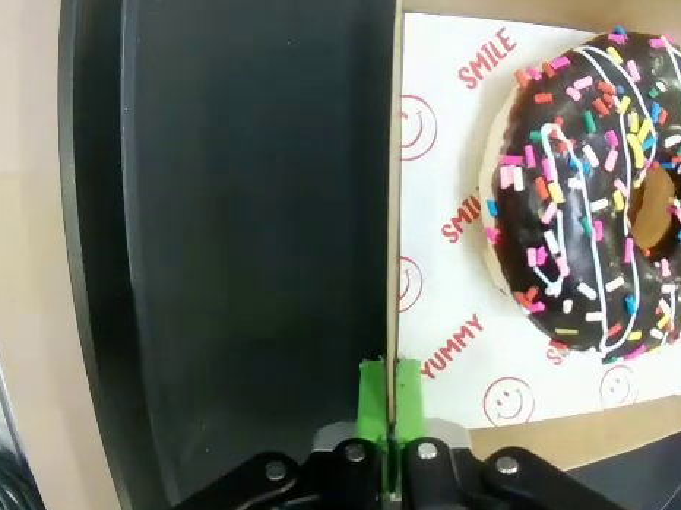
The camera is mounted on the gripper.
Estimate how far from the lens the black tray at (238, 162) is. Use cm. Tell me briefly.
The distance between the lens and the black tray at (238, 162) is 14.5cm.
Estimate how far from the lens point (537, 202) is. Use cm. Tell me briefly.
The distance between the lens and point (537, 202) is 10.7cm.
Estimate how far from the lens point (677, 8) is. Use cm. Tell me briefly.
The distance between the lens and point (677, 8) is 10.6cm.
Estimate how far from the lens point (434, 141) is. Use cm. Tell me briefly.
The distance between the lens and point (434, 141) is 13.0cm.
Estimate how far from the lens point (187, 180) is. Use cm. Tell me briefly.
The distance between the lens and point (187, 180) is 14.5cm.
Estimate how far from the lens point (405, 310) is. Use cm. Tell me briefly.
The distance between the lens and point (405, 310) is 14.1cm.
